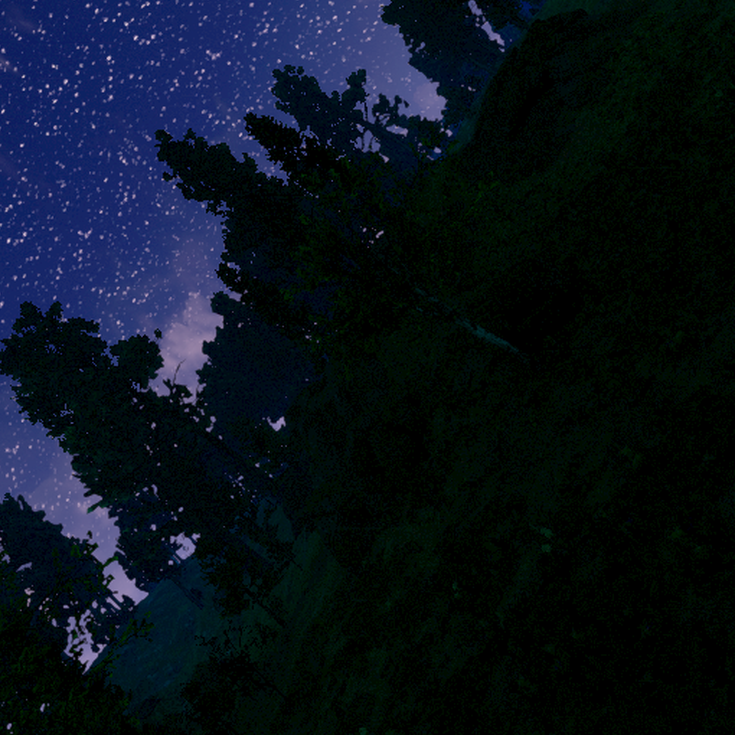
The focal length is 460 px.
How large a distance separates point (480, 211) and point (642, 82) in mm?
9919

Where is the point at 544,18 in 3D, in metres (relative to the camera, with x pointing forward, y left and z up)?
(64.35, -24.84, 50.12)

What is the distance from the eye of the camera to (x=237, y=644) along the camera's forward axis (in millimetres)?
70466

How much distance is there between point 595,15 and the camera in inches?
1079

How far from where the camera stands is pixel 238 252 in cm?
7016

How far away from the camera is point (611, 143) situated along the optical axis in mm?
22148

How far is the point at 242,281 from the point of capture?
49.6 meters

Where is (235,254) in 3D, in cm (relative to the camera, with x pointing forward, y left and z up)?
(6983, 2108, 1809)

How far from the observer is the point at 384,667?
16.0 m

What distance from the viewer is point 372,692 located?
15.6 meters

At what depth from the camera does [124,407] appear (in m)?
74.6

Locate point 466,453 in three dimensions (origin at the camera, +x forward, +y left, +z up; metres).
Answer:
(20.42, -4.05, -3.52)

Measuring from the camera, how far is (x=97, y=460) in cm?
7042

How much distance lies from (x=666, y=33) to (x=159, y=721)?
10695 cm

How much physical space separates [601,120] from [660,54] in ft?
11.9
